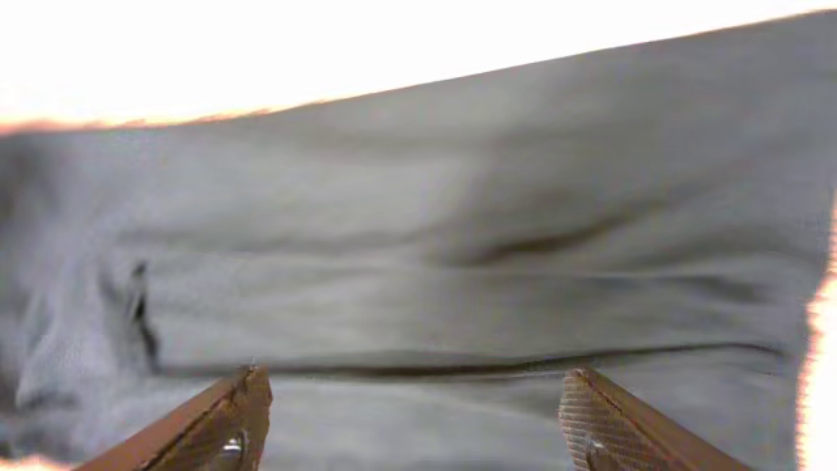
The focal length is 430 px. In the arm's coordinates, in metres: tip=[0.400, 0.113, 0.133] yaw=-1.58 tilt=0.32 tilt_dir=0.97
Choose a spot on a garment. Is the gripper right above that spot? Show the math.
Garment: at (565, 208)
Where the gripper would land: (487, 237)
Error right in the image ~ 0.038 m
Error up in the image ~ 0.018 m
Image right, in the arm's axes = (cos(yaw), sin(yaw)) = (cos(-1.58), sin(-1.58)) = (-0.009, -1.000)
Image up, in the arm's axes = (-sin(yaw), cos(yaw)) = (1.000, -0.009)
Move = error right * image right + error up * image up = 0.038 * (-0.009, -1.000) + 0.018 * (1.000, -0.009) = (0.018, -0.038) m
Goal = tip + move = (0.400, 0.113) + (0.018, -0.038) = (0.418, 0.075) m
Distance to move = sqrt(0.018**2 + (-0.038)**2) = 0.042 m
Lined up (within 0.02 m)? 0.042 >= 0.02, so no
